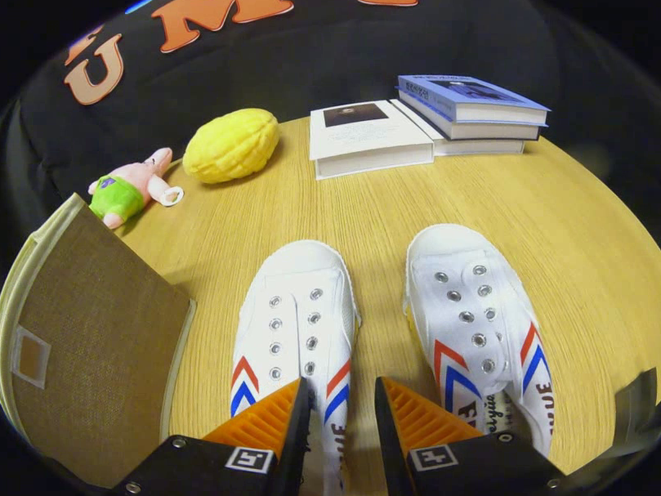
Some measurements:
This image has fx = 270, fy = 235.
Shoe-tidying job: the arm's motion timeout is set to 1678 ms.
What is the distance between the camera and the pink toy located at (131, 189)? No need to be exact. Say it as you would aloud.
fifteen inches
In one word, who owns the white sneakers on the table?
Unknown
Depth to the yellow toy located at (232, 145), please. No need to be exact. Say it as you would aloud.
thirteen inches
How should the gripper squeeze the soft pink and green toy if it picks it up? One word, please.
Gently
Is the spot at (234, 224) less than 5 inches from the camera? (yes/no)
no
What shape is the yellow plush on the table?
It is a plump, rounded oval, a bit like a fruit.
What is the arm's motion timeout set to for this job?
1678 ms
